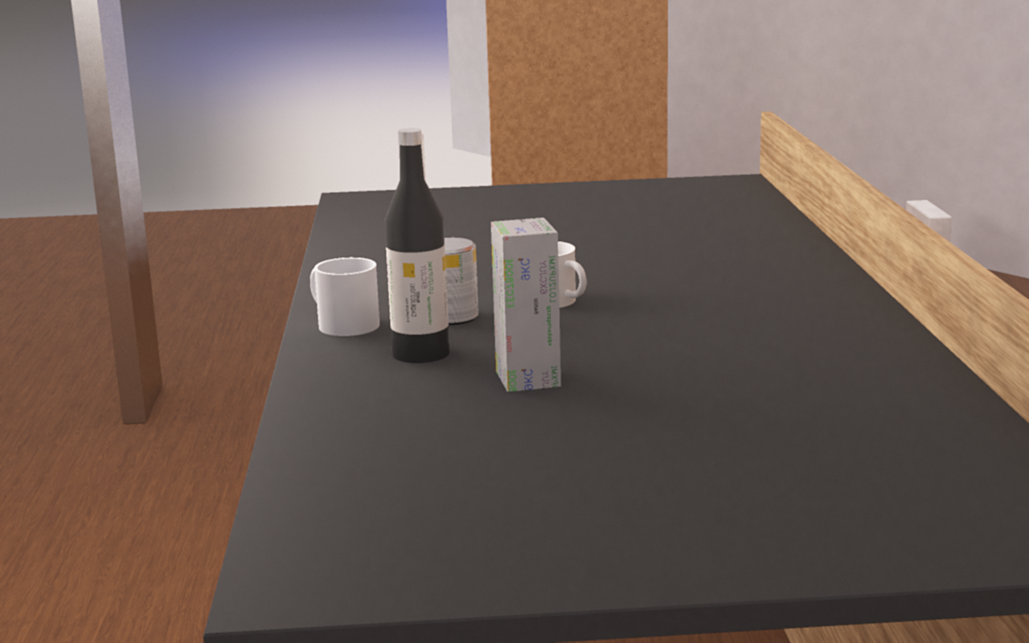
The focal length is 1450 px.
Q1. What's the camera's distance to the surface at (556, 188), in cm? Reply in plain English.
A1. I'd say 284 centimetres.

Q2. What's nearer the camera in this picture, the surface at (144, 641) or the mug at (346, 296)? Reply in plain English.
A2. It looks like the mug at (346, 296) is nearer.

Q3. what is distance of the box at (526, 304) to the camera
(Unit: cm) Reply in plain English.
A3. Estimated at 176 centimetres.

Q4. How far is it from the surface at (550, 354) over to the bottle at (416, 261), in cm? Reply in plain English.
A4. ~22 centimetres

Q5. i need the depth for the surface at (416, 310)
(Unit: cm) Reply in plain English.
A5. Its depth is about 188 centimetres.

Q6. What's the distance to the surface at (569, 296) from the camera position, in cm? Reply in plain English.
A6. Depth: 210 centimetres.

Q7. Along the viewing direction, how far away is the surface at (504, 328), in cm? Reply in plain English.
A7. I'd say 177 centimetres.

